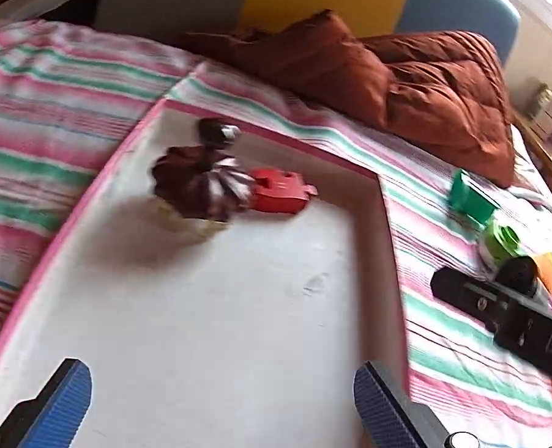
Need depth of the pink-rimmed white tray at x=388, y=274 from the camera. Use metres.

0.238 metres

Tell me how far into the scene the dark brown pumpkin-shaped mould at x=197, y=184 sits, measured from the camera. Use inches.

8.3 inches

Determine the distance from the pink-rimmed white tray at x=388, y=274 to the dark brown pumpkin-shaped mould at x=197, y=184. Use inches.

5.3 inches

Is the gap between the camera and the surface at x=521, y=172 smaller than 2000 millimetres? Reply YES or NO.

YES

